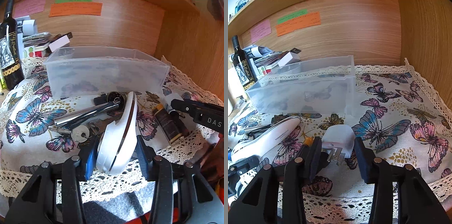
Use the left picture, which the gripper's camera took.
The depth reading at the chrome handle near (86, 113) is 6 inches.
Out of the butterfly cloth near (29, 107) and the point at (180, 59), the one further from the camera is the point at (180, 59).
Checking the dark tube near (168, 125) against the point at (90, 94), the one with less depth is the dark tube near (168, 125).
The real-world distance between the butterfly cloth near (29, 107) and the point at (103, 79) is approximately 6 inches.
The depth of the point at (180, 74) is 14 inches.
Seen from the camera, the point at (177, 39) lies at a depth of 12 inches.
